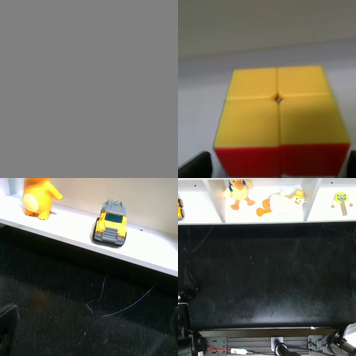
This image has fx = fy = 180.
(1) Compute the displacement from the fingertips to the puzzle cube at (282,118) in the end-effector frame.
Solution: right by 7 millimetres, up by 25 millimetres, forward by 0 millimetres
